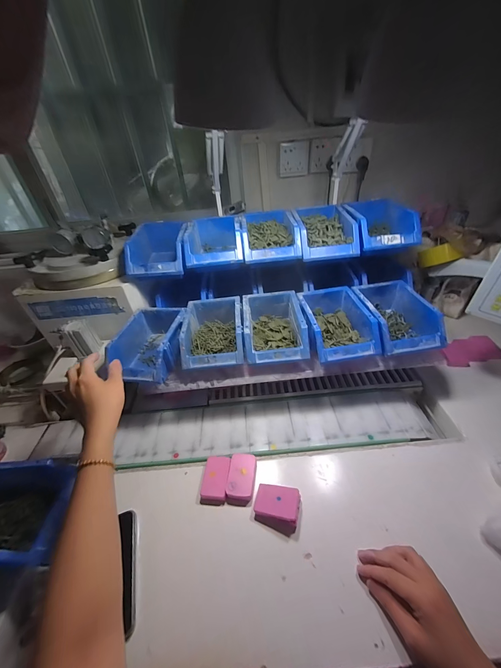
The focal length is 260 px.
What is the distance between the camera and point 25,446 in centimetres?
57.0

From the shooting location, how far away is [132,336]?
565 mm

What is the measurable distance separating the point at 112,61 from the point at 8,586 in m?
1.150

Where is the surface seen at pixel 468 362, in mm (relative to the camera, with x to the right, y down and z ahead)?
(502, 66, 599)

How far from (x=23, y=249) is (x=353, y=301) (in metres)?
1.126

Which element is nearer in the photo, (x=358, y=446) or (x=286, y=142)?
(x=358, y=446)

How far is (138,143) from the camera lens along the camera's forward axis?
842 mm

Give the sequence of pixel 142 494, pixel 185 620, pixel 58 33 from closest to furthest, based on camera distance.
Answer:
pixel 185 620 < pixel 142 494 < pixel 58 33

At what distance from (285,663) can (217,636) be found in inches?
3.38

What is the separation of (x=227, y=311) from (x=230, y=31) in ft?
2.320

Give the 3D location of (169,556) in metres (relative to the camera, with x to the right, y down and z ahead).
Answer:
(-0.121, 0.331, 0.387)

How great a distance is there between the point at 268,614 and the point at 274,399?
1.089 feet

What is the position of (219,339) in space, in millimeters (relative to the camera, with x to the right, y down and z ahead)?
(-66, 12, 557)

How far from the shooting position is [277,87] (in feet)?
2.319

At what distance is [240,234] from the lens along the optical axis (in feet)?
1.805

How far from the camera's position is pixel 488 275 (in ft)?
1.518

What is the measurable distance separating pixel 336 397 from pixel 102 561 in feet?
1.534

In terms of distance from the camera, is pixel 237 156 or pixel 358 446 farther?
pixel 237 156

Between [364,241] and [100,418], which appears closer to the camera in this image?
[100,418]

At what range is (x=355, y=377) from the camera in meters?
0.609

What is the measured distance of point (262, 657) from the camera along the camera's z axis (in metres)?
0.312

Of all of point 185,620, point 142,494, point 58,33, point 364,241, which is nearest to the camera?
point 185,620

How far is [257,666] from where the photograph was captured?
0.307 metres
